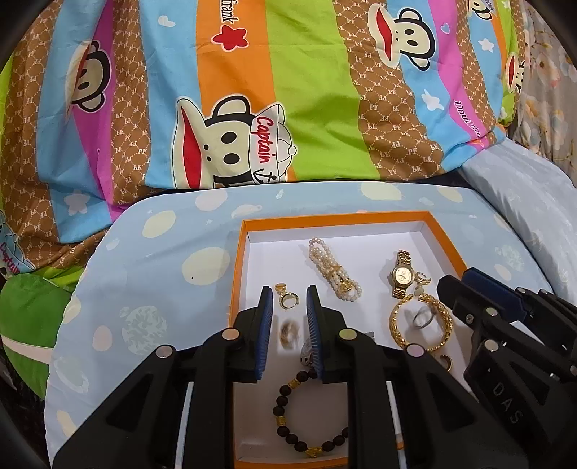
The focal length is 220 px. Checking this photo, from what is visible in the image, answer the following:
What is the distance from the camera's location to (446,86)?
0.356m

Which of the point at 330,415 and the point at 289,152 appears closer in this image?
the point at 330,415

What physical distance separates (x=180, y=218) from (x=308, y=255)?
0.572 feet

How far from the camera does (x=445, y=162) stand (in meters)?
0.327

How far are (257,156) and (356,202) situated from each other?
0.182 m

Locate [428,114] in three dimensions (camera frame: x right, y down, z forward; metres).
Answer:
(0.300, -0.257, 0.353)

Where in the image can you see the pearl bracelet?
(334, 269)

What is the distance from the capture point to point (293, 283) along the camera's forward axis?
0.638ft

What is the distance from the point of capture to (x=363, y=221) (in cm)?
22.0

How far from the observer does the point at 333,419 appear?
0.109 metres

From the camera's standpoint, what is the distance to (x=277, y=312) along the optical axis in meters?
0.174

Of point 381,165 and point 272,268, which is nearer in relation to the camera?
point 272,268

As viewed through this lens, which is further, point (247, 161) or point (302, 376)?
point (247, 161)

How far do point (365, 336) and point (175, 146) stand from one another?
38.5 cm

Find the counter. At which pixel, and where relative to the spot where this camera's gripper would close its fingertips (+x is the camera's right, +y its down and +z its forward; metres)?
[162, 289], offset (-0.124, 0.020, 0.059)

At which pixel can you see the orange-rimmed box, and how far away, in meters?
(448, 248), 0.184 meters

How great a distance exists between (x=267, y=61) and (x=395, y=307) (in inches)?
16.29

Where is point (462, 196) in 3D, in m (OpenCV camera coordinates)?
(0.299, -0.065, 0.293)

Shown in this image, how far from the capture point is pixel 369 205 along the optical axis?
0.271 m

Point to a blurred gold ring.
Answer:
(290,329)

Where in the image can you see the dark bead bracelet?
[306, 419]

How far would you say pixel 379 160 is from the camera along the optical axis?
0.369 meters
